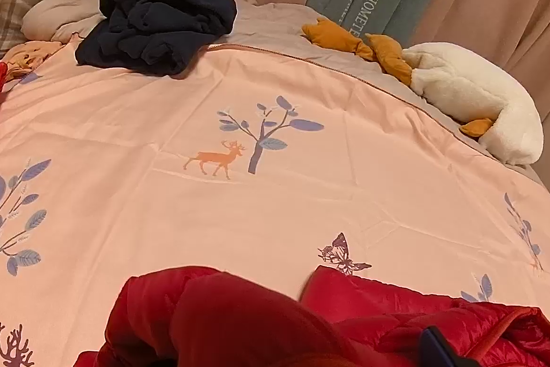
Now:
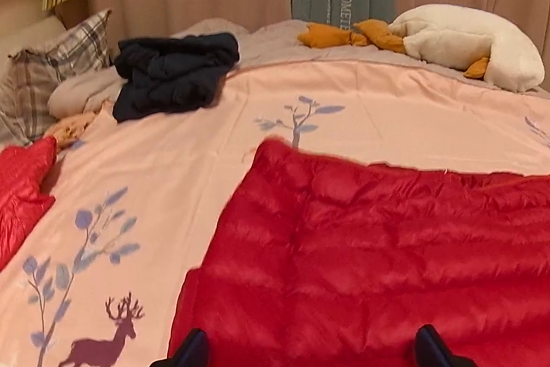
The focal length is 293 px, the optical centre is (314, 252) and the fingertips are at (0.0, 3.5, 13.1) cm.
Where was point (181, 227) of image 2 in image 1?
[88, 248]
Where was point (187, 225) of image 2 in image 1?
[96, 248]
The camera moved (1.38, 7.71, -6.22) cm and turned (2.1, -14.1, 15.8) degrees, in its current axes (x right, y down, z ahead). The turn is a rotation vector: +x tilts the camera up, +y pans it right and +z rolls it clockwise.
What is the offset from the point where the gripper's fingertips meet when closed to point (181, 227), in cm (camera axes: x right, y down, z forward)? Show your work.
Same point in image 1: (88, 248)
Lens distortion: too large to triangulate
Depth by eye ~ 29.6 cm
Right of the camera ~ -14.6 cm
Down from the camera ~ -2.7 cm
From the fingertips = (right, down, depth) - fingertips = (-14.6, -2.7, 29.6) - (0.0, 3.5, 13.1) = (-14.6, -6.2, 16.5) cm
Between the fingers? no
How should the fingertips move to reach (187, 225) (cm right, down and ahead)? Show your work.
Same point in image 1: (96, 248)
Lens distortion: too large to triangulate
Depth by eye ~ 29.9 cm
Right of the camera ~ -13.9 cm
Down from the camera ~ -2.9 cm
From the fingertips = (right, down, depth) - fingertips = (-13.9, -2.9, 29.9) - (0.0, 3.5, 13.1) = (-13.9, -6.4, 16.8) cm
Between the fingers? no
